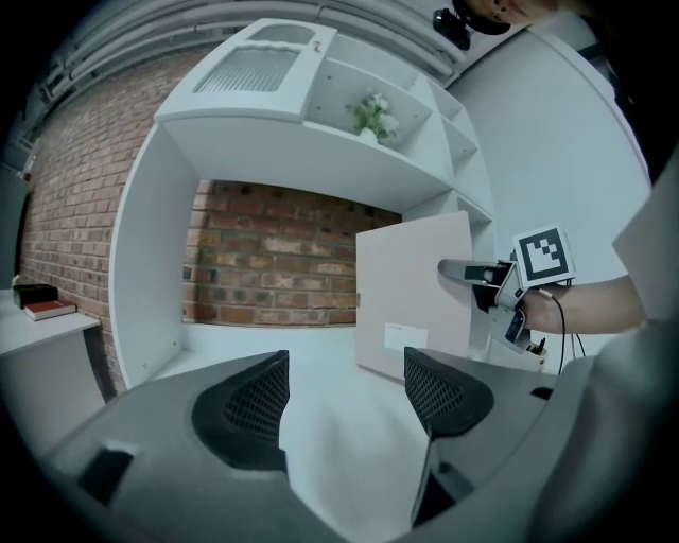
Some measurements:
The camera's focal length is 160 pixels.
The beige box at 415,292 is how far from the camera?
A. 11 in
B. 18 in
A

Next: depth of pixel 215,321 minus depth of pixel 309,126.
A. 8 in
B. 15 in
A

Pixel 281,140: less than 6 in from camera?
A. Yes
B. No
B

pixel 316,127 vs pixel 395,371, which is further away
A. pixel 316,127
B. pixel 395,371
B

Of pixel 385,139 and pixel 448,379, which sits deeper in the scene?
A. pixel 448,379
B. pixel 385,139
B

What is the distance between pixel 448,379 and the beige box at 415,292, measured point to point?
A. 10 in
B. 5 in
A

